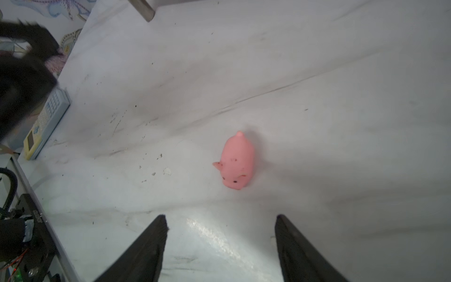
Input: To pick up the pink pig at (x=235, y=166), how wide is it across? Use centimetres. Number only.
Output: 3.1
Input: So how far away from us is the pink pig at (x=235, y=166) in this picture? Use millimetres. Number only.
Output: 136
